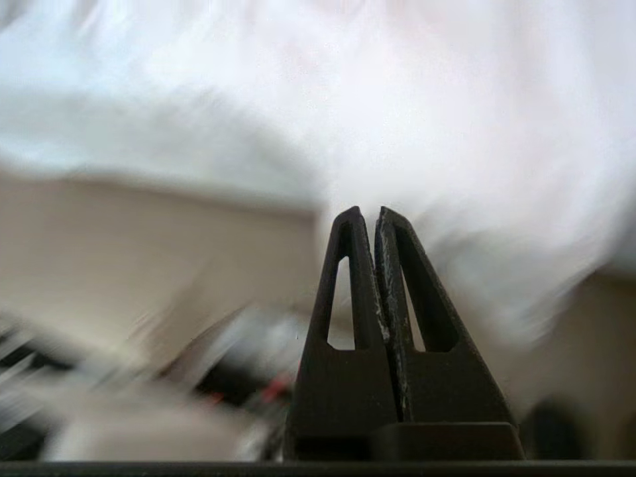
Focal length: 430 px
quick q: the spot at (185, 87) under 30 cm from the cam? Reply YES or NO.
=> NO
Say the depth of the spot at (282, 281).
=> 111.2 cm
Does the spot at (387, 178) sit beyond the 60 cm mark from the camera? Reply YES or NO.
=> NO
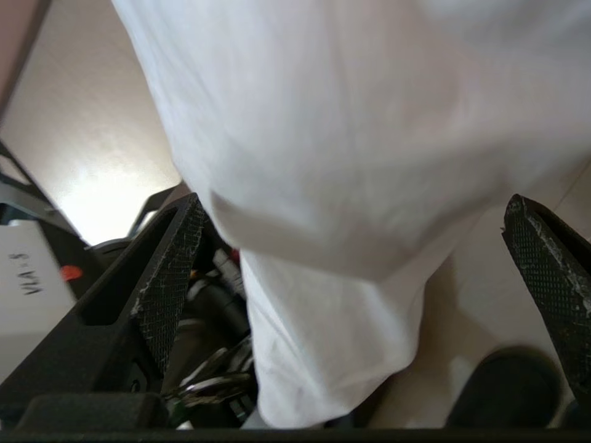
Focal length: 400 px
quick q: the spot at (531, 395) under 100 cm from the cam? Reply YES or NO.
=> YES
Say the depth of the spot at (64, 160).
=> 162.1 cm
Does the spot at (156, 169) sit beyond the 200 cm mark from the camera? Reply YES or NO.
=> NO
